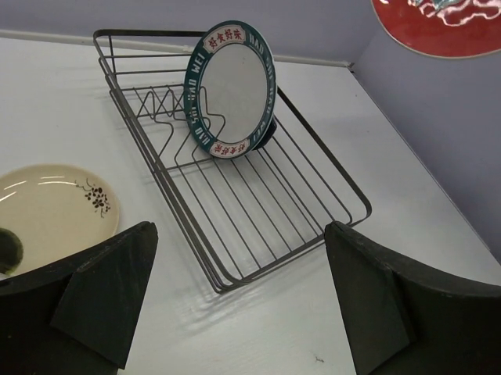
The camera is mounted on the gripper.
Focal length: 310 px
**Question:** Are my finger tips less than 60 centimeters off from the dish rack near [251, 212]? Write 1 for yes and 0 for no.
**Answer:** 1

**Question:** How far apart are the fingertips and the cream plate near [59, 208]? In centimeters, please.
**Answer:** 32.4 centimeters

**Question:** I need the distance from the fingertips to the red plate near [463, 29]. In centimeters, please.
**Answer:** 35.8 centimeters

